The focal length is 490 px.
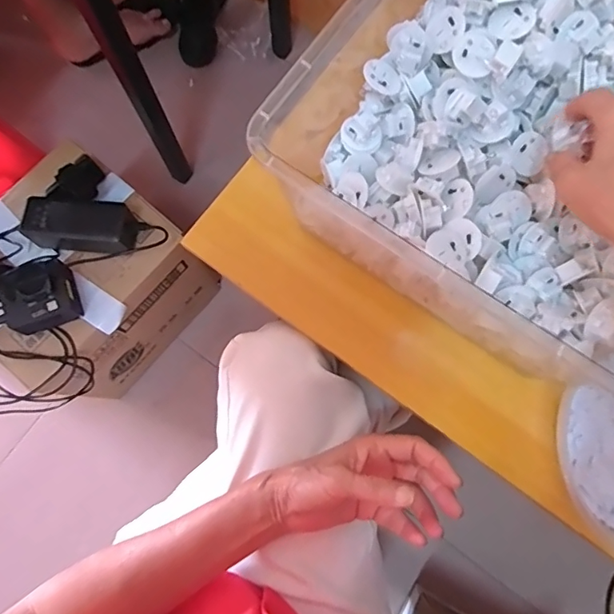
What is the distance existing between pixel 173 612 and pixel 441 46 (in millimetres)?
490

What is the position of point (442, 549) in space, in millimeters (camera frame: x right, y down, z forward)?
(258, 463, 934)

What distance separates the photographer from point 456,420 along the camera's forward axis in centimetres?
42.3

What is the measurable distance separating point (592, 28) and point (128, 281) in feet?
1.846

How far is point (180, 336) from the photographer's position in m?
0.957

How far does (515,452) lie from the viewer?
0.403m

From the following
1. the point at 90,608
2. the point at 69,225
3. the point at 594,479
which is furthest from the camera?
the point at 69,225

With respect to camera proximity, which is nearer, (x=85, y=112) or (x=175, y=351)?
(x=175, y=351)

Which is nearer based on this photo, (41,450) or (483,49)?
(483,49)

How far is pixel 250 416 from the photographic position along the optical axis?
413 mm

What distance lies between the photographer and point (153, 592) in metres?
0.362

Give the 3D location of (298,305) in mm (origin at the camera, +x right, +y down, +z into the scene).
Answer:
(-7, -1, 431)

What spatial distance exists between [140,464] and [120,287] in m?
0.453

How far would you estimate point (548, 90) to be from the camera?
376mm

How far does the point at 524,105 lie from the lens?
1.262ft

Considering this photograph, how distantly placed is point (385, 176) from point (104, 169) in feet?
1.492

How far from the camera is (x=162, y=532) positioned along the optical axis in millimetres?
382

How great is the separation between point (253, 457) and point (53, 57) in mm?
1072

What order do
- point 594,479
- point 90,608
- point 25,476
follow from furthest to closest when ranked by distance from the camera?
point 25,476
point 594,479
point 90,608

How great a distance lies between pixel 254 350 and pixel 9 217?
0.493 meters

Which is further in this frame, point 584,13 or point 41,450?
point 41,450

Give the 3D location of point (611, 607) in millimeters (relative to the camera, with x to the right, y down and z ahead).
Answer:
(507, 501, 817)

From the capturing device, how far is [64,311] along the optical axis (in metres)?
0.609
